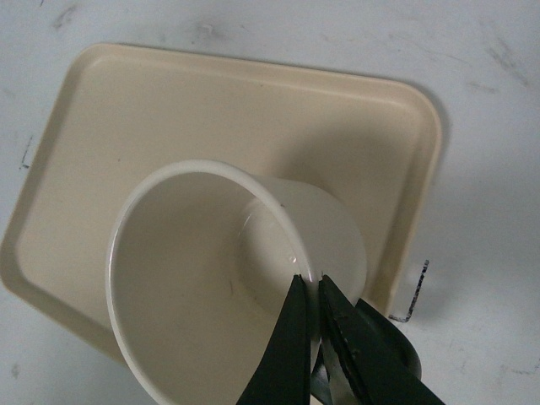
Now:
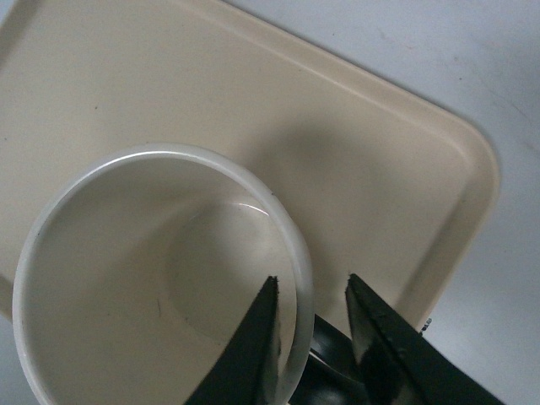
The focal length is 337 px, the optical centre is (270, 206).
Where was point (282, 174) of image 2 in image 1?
[269, 170]
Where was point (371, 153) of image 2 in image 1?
[338, 132]
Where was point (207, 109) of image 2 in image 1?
[202, 137]
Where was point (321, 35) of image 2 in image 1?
[277, 55]
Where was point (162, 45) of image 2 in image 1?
[162, 100]
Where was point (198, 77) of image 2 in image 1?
[192, 115]
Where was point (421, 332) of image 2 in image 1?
[420, 274]
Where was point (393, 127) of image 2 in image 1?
[351, 106]
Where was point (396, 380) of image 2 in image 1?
on the gripper
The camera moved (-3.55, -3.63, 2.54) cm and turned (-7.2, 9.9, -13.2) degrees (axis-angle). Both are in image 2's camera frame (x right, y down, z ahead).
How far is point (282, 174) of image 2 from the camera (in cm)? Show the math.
Same point in image 1: (269, 170)
Lens distortion: small
With the camera's turn undone = (269, 170) rotated by (7.2, -9.9, 13.2) degrees = (224, 120)
Shift in x = 224 − 282 = -58 px
Pixels from centre = 224 − 270 = -46 px
Depth = (focal length × move right − pixels from centre × move ahead) / shift = (337 × (-3.55) − (-46) × 2.54) / (-58) = (-1196.35 − (-116.84)) / (-58) = -1079.51 / (-58) = 18.6 cm
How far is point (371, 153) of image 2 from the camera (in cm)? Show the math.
Same point in image 1: (338, 132)
Lens distortion: small
With the camera's turn undone = (338, 132) rotated by (7.2, -9.9, 13.2) degrees = (301, 100)
Shift in x = 301 − 371 = -70 px
Pixels from centre = 301 − 270 = 31 px
Depth = (focal length × move right − pixels from centre × move ahead) / shift = (337 × (-3.55) − 31 × 2.54) / (-70) = (-1196.35 − 78.74) / (-70) = -1275.09 / (-70) = 18.2 cm
